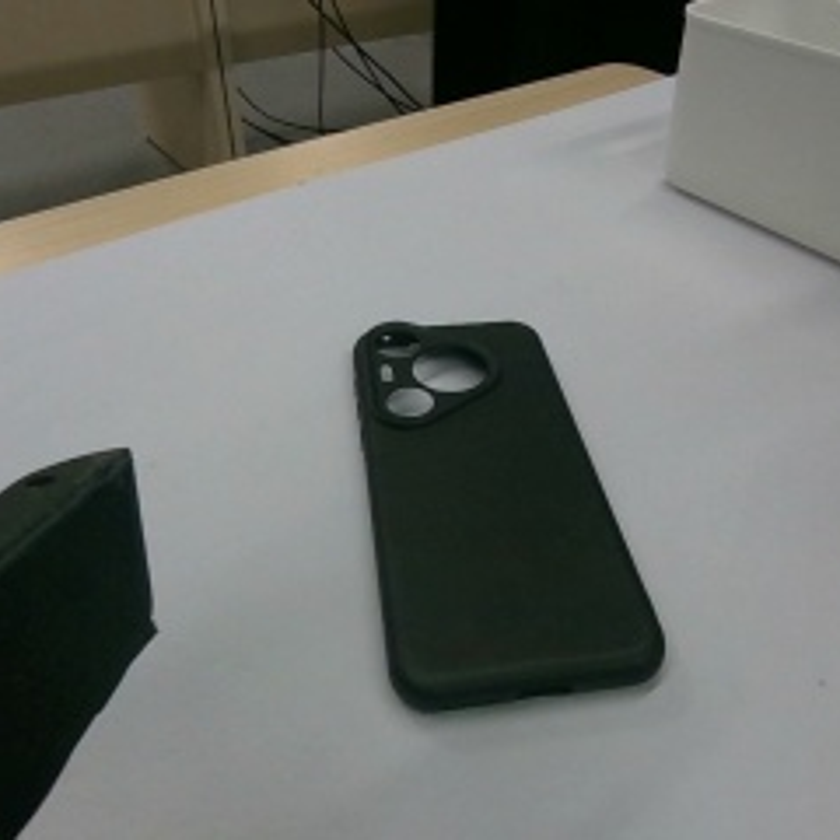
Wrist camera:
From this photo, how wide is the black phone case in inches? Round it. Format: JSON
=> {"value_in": 3}
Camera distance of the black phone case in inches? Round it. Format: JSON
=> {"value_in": 8}
